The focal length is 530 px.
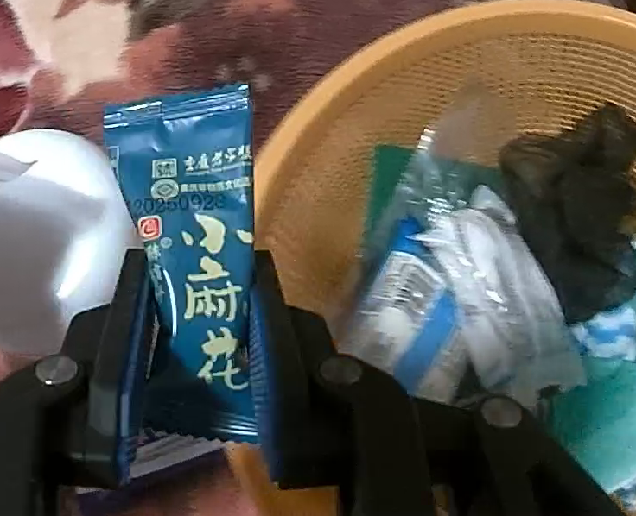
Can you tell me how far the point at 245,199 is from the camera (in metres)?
0.112

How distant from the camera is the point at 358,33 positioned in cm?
35.4

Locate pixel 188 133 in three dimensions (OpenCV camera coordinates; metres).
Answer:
(-0.028, -0.027, 0.111)

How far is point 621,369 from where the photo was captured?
0.225 metres

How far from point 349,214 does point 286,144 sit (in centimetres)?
5.2

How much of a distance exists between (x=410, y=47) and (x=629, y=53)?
11.9 cm

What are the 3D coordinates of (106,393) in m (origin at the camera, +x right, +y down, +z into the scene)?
(-0.031, 0.022, 0.075)

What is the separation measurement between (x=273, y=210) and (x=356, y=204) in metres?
0.053

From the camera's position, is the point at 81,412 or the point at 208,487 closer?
the point at 81,412

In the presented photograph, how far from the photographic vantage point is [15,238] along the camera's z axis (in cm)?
18.3

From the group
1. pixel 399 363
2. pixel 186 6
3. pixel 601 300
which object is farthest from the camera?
pixel 186 6

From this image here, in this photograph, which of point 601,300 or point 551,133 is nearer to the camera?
point 601,300

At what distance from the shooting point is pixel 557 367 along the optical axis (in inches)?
8.42

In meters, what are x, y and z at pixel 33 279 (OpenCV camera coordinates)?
(-0.108, 0.012, 0.186)

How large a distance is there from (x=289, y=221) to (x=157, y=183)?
5.19 inches

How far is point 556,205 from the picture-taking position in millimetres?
230

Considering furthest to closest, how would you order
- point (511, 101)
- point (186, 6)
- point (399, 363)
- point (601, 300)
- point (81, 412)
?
point (186, 6), point (511, 101), point (601, 300), point (399, 363), point (81, 412)

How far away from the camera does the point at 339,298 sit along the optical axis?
0.821 ft

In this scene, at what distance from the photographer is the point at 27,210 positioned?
0.606 ft

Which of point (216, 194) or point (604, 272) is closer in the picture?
point (216, 194)

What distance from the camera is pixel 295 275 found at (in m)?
0.240

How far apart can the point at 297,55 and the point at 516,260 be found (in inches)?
8.67
